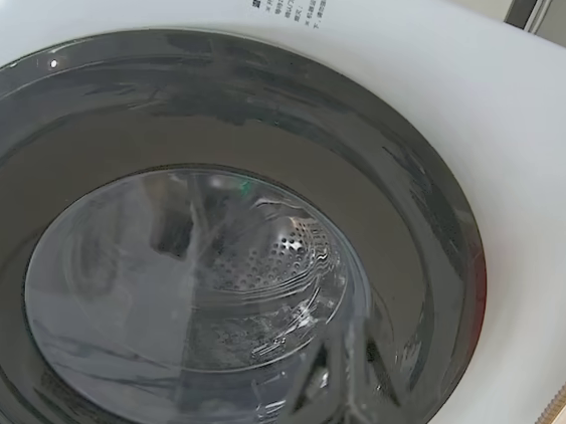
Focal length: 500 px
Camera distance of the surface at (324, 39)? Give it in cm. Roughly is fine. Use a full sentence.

In camera coordinates, the surface at (324, 39) has a depth of 40cm.

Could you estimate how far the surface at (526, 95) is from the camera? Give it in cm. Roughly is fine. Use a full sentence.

The estimated depth of the surface at (526, 95) from the camera is 43cm.

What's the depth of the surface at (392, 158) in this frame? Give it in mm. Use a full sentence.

In this image, the depth of the surface at (392, 158) is roughly 400mm.

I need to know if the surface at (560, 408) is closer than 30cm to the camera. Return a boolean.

False

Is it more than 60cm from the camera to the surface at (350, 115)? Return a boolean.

False

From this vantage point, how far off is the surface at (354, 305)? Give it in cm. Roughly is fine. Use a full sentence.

The surface at (354, 305) has a depth from the camera of 51cm.

